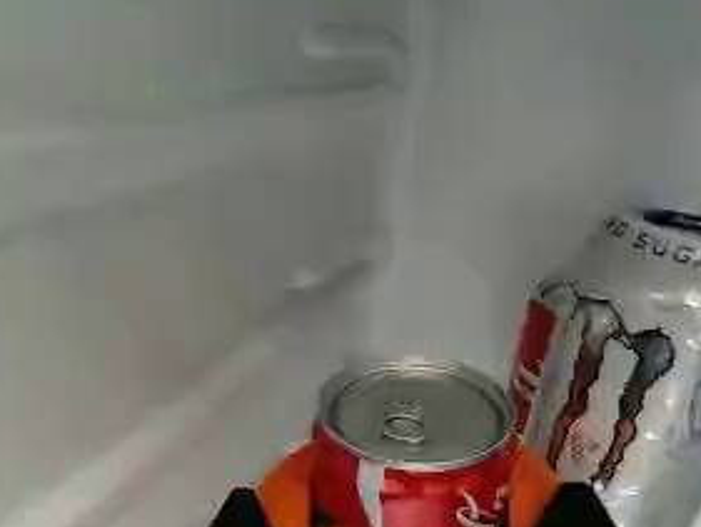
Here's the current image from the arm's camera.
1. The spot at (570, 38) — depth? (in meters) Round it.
Around 0.27 meters.
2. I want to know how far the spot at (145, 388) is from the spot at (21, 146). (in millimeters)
Around 73 millimeters.
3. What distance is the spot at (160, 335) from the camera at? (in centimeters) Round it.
Around 17 centimeters.
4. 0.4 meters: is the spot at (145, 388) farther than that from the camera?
Nope.
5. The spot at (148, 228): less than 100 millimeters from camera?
Nope.
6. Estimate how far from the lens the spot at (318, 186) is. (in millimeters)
Around 240 millimeters.
